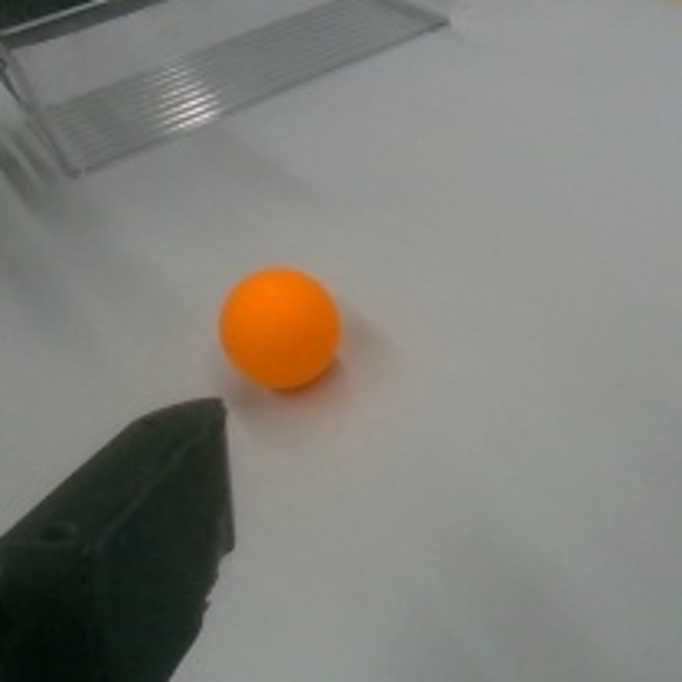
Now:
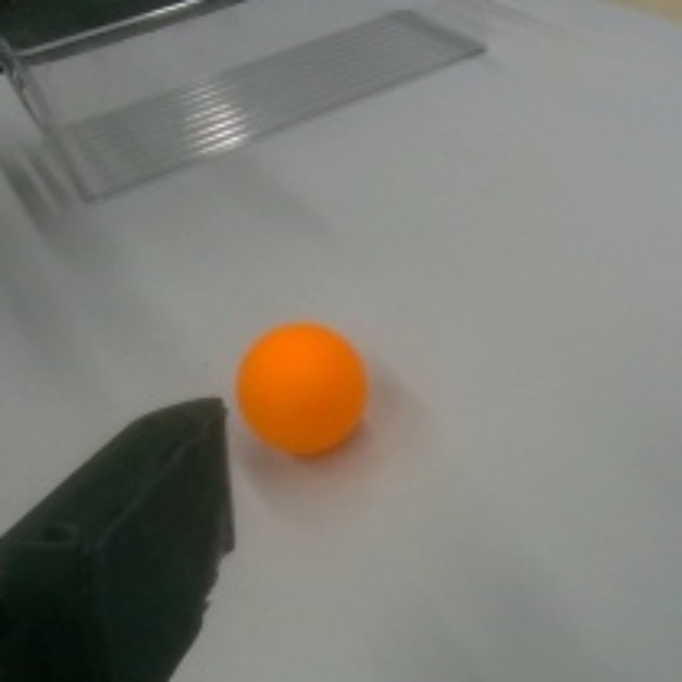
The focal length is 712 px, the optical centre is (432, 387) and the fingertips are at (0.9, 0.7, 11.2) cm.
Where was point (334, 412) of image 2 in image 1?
[311, 351]
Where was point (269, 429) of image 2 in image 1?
[250, 365]
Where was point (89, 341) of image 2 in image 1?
[84, 303]
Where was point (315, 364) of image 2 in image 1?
[293, 306]
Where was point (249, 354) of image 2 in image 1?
[231, 295]
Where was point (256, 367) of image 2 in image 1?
[237, 307]
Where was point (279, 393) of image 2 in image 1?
[259, 332]
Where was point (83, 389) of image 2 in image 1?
[79, 346]
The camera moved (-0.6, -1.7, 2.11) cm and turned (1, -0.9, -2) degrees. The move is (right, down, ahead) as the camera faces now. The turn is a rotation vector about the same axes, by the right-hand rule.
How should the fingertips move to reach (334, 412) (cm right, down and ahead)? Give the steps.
In image 1: (311, 351)
Lens distortion: small
Without the rotation = (311, 351) rotated by (-1, 0.9, 2) degrees = (324, 360)
Shift in y = 360 - 412 = -52 px
Pixels from centre = 360 - 387 = -27 px
Depth = (focal length * move down - pixels from centre * move ahead) / shift = (712 * (-1.7) - (-27) * 2.11) / (-52) = (-1210.4 - (-56.97)) / (-52) = -1153.43 / (-52) = 22.2 cm
Right of the camera = (x - centre x) * depth / focal length = (334 - 432) * 22.2 / 712 = -3.1 cm
Down from the camera = (y - centre y) * depth / focal length = (412 - 387) * 22.2 / 712 = 0.8 cm
From the fingertips = (right, down, depth) - fingertips = (-3.1, 0.8, 22.2) - (0.9, 0.7, 11.2) = (-4.0, 0.1, 11.0) cm
Between the fingers? no
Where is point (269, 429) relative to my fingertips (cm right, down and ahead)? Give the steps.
In image 1: (250, 365)
Lens distortion: small
Without the rotation = (250, 365) rotated by (-1, 0.9, 2) degrees = (263, 371)
Shift in y = 371 - 429 = -58 px
Pixels from centre = 371 - 387 = -16 px
Depth = (focal length * move down - pixels from centre * move ahead) / shift = (712 * (-1.7) - (-16) * 2.11) / (-58) = (-1210.4 - (-33.76)) / (-58) = -1176.64 / (-58) = 20.3 cm
Right of the camera = (x - centre x) * depth / focal length = (269 - 432) * 20.3 / 712 = -4.6 cm
Down from the camera = (y - centre y) * depth / focal length = (429 - 387) * 20.3 / 712 = 1.2 cm
From the fingertips = (right, down, depth) - fingertips = (-4.6, 1.2, 20.3) - (0.9, 0.7, 11.2) = (-5.5, 0.5, 9.1) cm
Between the fingers? no
